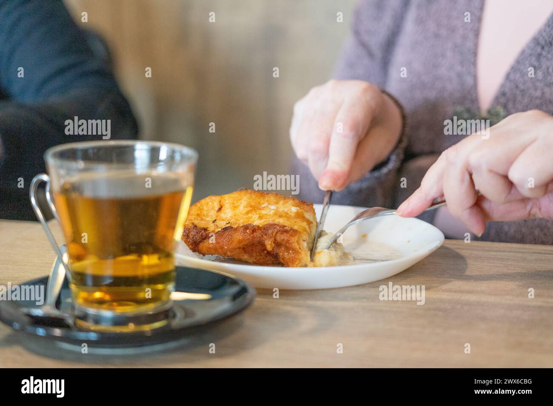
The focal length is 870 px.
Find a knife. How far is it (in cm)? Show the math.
Location: (321, 220)
Opposite edges: (311, 259), (329, 190)
Size in pixels = sqrt((329 - 311)^2 + (259 - 190)^2) = 71 px
True size ≈ 5.7 cm
Depth = focal length * true size / size in pixels = 870 * 5.7 / 71 = 69.8 cm
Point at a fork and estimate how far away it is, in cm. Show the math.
Location: (375, 214)
Opposite edges: (324, 248), (479, 193)
Size in pixels = sqrt((479 - 324)^2 + (248 - 193)^2) = 164 px
True size ≈ 12.1 cm
Depth = focal length * true size / size in pixels = 870 * 12.1 / 164 = 64.2 cm
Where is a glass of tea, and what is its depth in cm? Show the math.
Location: (120, 226)
Opposite edges: (116, 142), (123, 331)
Size in pixels = sqrt((123 - 116)^2 + (331 - 142)^2) = 189 px
True size ≈ 10.8 cm
Depth = focal length * true size / size in pixels = 870 * 10.8 / 189 = 49.7 cm
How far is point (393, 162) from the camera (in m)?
0.896
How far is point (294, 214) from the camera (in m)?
0.627
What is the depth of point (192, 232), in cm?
61.3
